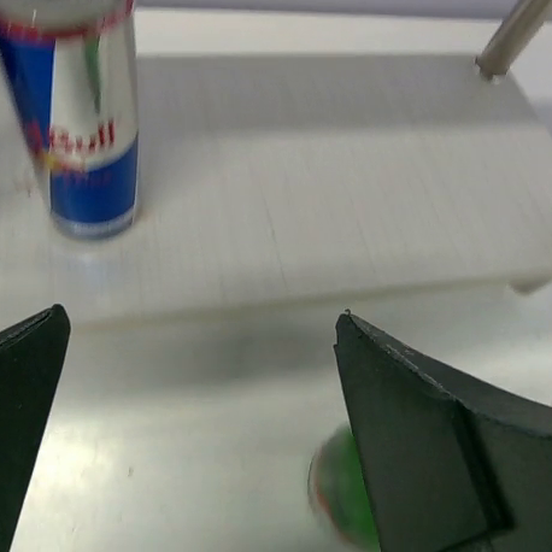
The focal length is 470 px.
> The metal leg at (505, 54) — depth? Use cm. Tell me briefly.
Around 35.6 cm.
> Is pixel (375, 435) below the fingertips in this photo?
Yes.
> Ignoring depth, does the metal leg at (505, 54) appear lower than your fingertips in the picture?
No.
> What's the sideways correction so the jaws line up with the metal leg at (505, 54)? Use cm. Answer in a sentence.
That's 22.1 cm right.
